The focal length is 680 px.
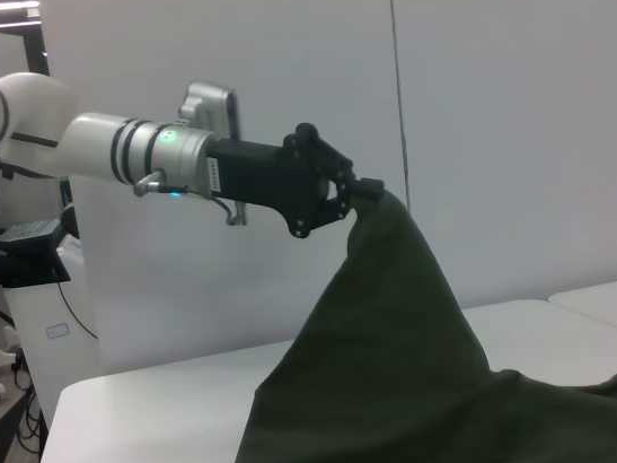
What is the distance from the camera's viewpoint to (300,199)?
0.53m

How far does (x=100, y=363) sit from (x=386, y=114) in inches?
18.44

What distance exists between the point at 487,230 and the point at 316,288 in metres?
0.25

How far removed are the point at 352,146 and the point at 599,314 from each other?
35.7 centimetres

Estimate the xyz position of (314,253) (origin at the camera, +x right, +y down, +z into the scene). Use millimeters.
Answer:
(7, 28, 876)

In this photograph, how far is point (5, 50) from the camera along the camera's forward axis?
15.056ft

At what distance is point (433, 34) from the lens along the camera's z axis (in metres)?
0.86

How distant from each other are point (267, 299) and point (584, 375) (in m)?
0.39

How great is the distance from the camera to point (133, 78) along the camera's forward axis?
2.600 ft

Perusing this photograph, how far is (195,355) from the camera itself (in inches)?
33.55

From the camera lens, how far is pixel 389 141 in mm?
877

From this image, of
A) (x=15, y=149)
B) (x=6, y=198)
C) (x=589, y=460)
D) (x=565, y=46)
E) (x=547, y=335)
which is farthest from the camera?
(x=6, y=198)

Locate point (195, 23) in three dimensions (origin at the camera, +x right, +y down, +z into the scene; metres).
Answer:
(-0.131, -0.241, 0.798)

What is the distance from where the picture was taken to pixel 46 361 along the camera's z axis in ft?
5.65

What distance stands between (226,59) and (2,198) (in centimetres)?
170.8

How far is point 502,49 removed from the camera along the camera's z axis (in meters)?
0.89

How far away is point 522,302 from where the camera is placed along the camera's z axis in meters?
0.91

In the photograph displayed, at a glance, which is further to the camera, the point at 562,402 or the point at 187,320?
the point at 187,320

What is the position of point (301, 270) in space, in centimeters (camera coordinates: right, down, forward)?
(-0.9, 5.0, 87.5)

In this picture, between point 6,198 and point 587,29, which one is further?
point 6,198

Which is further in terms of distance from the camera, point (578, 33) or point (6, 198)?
point (6, 198)

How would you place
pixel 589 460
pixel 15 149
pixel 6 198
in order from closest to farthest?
pixel 589 460 < pixel 15 149 < pixel 6 198

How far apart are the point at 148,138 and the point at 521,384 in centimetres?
35.6
